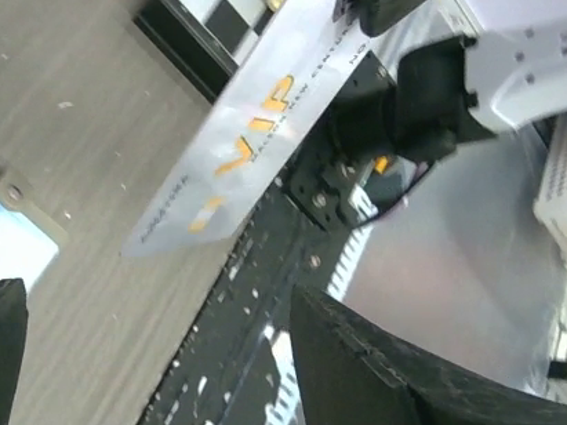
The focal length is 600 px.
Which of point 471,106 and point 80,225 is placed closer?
point 80,225

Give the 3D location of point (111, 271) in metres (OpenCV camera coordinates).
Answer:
(-0.122, 0.042, 0.408)

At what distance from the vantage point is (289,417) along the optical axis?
51.0 cm

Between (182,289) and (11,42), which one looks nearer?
(11,42)

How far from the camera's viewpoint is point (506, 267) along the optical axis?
2.644ft

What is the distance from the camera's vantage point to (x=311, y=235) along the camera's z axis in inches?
21.85

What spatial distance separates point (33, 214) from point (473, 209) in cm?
55.3

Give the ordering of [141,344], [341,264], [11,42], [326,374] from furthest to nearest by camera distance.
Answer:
[341,264] > [141,344] > [11,42] > [326,374]

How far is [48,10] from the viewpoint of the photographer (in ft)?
1.289

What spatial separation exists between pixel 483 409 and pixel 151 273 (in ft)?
1.246

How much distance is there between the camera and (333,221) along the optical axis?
573mm

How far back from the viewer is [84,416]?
0.381m

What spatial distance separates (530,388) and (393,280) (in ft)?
0.988

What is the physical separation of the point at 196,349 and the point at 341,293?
6.86 inches

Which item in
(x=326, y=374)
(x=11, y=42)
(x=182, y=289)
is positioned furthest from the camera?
(x=182, y=289)

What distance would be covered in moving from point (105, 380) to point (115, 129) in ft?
0.587

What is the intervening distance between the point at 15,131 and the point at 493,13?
638 mm

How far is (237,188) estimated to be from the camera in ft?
0.492

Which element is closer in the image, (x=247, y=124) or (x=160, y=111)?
(x=247, y=124)

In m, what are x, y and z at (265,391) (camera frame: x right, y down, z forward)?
(-0.016, 0.146, 0.495)

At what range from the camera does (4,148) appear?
14.17 inches

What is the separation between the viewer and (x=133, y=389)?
41.0 centimetres

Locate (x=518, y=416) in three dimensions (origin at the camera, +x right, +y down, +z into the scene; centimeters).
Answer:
(2.4, 2.1, 6.7)
